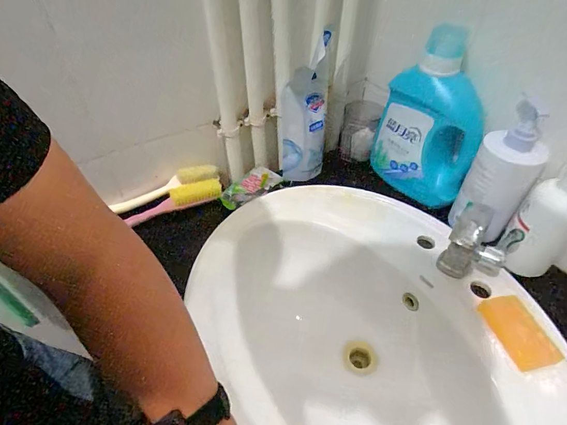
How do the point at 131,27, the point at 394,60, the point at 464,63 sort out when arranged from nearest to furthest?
1. the point at 464,63
2. the point at 131,27
3. the point at 394,60

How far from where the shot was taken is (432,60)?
52.6 centimetres

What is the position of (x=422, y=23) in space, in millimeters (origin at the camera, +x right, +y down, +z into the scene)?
(193, -262, 502)

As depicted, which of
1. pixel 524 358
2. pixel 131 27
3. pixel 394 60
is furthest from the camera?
pixel 394 60

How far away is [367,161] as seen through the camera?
0.716 metres

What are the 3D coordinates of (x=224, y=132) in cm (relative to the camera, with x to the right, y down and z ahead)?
(-10.3, -14.1, 63.7)

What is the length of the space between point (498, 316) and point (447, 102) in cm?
31.2

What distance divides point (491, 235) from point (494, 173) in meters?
0.107

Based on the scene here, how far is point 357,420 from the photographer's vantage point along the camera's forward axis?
509mm

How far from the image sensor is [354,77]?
749mm

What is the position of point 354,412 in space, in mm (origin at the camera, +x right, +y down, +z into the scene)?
(102, 288, 521)

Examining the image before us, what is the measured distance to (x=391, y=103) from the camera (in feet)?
1.975

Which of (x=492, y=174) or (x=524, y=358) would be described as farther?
(x=492, y=174)

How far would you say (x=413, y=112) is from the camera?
1.887 ft

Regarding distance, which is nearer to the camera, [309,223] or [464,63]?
[464,63]

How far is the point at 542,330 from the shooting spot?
1.437 ft

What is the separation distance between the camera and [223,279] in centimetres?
54.9

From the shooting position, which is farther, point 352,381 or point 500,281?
point 352,381

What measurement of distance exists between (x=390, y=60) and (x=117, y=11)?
458 mm

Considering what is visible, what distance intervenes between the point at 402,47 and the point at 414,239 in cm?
31.4

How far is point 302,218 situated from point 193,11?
1.174 ft

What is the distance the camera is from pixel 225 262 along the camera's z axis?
0.564m

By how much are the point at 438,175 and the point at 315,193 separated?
20.6 centimetres
